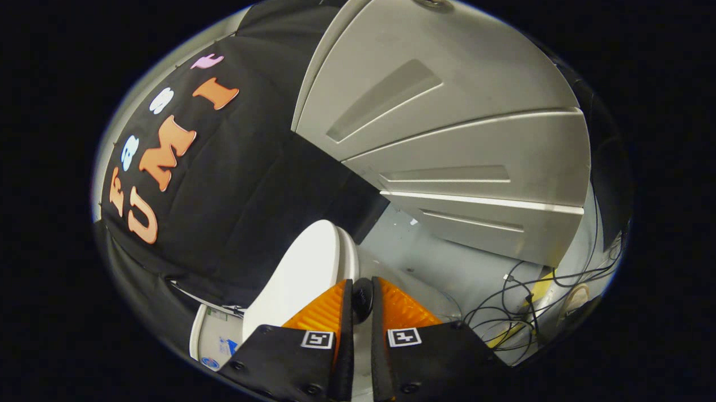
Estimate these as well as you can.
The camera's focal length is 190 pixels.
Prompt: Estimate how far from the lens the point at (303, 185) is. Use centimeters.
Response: 92.8

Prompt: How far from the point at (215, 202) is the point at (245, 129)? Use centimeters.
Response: 44.0

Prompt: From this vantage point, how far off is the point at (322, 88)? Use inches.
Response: 6.6

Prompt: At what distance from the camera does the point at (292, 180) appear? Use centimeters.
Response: 89.9

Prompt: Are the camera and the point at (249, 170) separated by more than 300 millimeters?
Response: yes

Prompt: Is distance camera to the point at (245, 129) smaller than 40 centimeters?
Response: no

